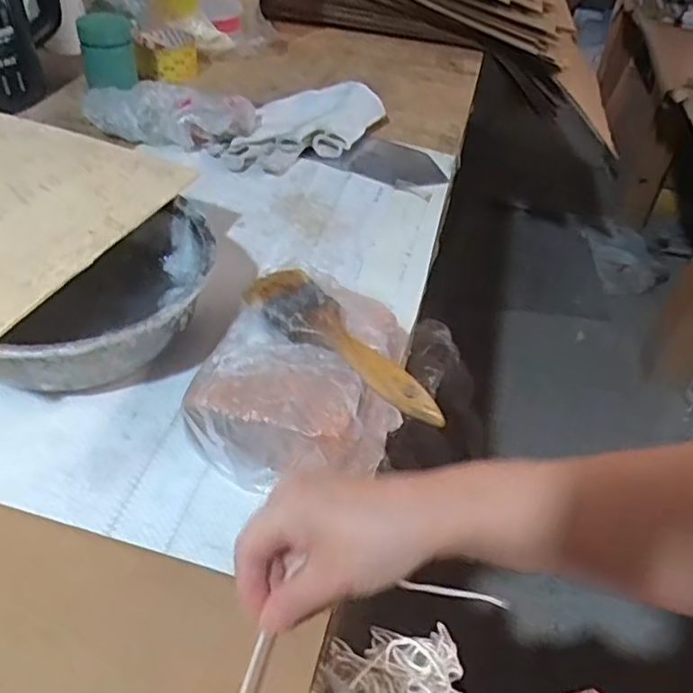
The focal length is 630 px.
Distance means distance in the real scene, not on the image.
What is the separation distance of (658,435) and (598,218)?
92.6cm

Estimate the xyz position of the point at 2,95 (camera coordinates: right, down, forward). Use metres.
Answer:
(-0.420, -0.306, 0.769)

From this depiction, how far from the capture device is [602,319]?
1.749m

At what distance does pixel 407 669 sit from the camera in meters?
0.459

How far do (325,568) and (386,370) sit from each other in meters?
0.144

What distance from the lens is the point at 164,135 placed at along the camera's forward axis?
0.761 meters

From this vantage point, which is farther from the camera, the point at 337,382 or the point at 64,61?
the point at 64,61

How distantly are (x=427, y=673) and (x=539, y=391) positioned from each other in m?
1.277

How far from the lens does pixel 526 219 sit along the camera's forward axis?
2128 mm

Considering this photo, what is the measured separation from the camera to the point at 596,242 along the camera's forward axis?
2.081 m

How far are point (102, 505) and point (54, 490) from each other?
0.034 metres

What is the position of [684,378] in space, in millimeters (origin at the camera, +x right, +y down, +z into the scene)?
(784, 74, 1462)

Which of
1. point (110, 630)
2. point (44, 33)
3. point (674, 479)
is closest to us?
point (674, 479)

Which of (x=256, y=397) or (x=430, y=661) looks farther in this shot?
(x=430, y=661)

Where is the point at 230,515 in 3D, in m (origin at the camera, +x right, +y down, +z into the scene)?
(-0.076, 0.111, 0.413)

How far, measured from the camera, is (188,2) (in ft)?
3.199

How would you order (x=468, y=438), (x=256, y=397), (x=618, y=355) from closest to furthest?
(x=256, y=397) < (x=468, y=438) < (x=618, y=355)

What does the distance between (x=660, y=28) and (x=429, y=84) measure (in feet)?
5.366

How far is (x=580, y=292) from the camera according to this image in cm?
180.2

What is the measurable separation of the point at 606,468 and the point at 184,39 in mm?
903

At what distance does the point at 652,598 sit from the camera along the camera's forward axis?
0.330 metres

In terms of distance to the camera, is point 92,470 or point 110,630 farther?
point 92,470

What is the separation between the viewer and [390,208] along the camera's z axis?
0.724 metres
